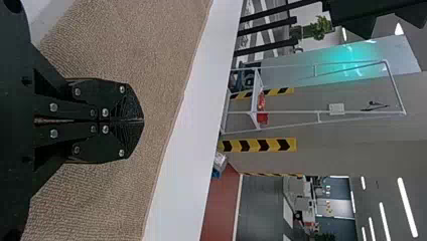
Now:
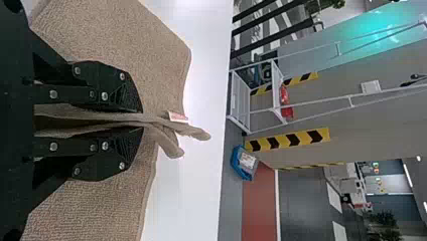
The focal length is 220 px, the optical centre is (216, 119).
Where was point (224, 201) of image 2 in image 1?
hidden
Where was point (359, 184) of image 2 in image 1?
[311, 203]
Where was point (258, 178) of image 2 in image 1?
[224, 178]
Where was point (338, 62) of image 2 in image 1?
[312, 83]
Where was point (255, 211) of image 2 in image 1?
[216, 209]
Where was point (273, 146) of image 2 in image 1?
[243, 148]
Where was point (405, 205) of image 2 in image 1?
[347, 229]
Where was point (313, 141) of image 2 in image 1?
[281, 148]
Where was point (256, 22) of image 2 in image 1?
[245, 32]
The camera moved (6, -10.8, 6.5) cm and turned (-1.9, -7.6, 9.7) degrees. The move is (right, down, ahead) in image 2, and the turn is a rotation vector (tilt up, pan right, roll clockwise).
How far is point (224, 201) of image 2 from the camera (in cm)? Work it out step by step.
Same point in image 1: hidden, so can't triangulate
Estimated depth ≈ 179.5 cm
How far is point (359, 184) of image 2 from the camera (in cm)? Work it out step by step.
Same point in image 1: (311, 203)
Lens distortion: small
Corrected for the turn = (311, 203) rotated by (1.9, 7.6, -9.7) degrees = (360, 180)
Shift in y = 180 − 184 = -4 px, too small to triangulate
Estimated depth ≈ 741.6 cm
